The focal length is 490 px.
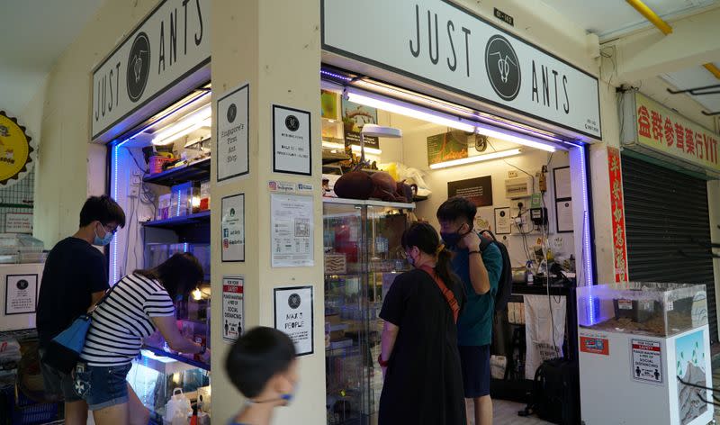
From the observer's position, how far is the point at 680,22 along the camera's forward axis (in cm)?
450

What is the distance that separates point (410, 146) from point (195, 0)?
480 centimetres

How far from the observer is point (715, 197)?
8.36 metres

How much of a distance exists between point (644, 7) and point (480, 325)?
123 inches

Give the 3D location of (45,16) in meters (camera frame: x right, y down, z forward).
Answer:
(-2.91, -1.81, 4.55)

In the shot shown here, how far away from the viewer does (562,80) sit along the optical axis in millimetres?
4406

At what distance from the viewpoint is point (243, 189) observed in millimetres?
2238

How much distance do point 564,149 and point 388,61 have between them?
2.83 metres

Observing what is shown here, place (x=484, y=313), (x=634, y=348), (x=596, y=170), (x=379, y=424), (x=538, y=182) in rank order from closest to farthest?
1. (x=379, y=424)
2. (x=484, y=313)
3. (x=634, y=348)
4. (x=596, y=170)
5. (x=538, y=182)

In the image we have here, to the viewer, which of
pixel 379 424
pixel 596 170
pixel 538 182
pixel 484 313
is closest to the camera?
pixel 379 424

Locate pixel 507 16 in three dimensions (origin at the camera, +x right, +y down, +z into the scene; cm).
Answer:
(115, -153, 385)

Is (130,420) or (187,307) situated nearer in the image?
(130,420)

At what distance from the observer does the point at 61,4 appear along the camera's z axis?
14.3 feet

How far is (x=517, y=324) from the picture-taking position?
518cm

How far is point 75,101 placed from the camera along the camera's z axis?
4.92 metres

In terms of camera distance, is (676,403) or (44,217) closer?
(676,403)

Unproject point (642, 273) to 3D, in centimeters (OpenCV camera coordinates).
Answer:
(321, 69, 559)

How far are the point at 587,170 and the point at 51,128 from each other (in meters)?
5.92

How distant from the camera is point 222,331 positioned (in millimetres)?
2303

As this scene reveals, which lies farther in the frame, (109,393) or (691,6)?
(691,6)

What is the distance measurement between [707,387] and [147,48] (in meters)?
5.16

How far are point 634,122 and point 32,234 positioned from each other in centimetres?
747

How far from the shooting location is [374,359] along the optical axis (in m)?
3.53
